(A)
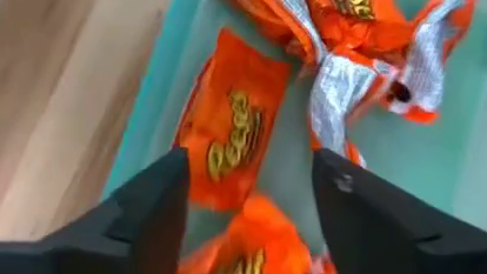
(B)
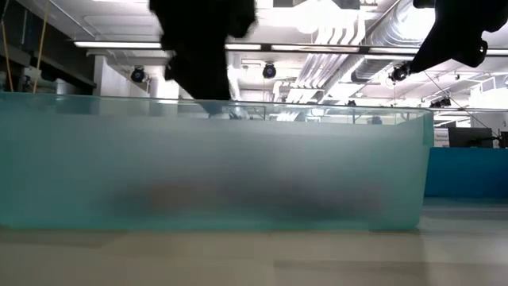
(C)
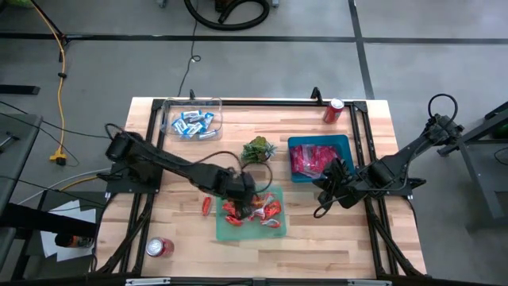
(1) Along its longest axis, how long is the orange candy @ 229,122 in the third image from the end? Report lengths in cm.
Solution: 7.6
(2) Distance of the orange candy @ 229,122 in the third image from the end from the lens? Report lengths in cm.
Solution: 16.8
